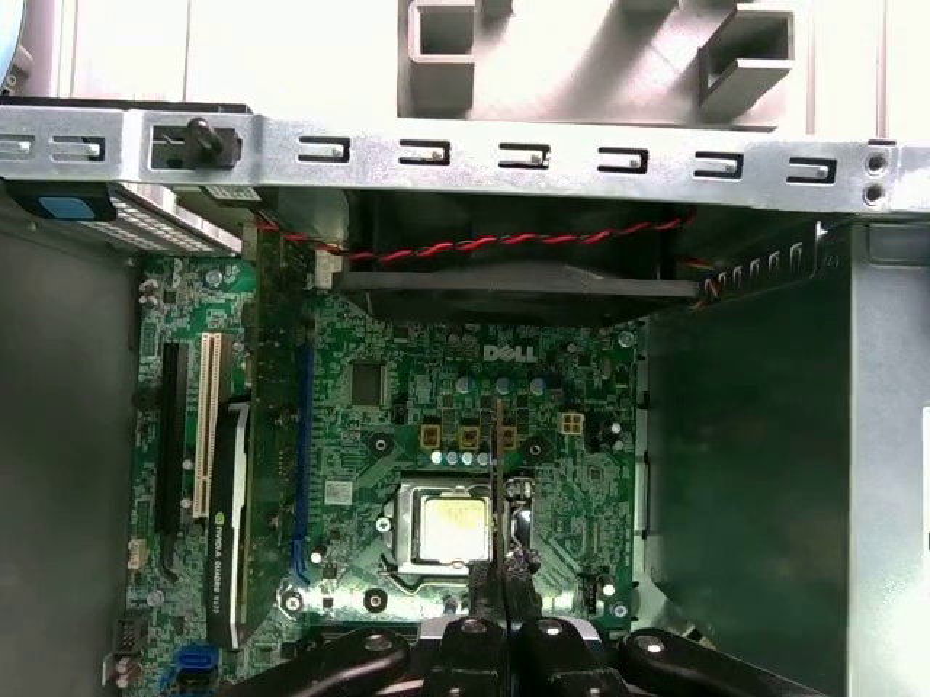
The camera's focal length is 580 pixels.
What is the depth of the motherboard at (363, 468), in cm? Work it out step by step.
Actual span ≈ 24.2 cm
Opposite edges: (133, 464), (632, 474)
Apparent span = √((632 − 133)² + (474 − 464)²) = 499 px
Depth = focal length × actual span ÷ apparent span = 580 × 24.2 ÷ 499 = 28.1 cm
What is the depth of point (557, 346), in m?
0.284
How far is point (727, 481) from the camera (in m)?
0.206
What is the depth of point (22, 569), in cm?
20.7
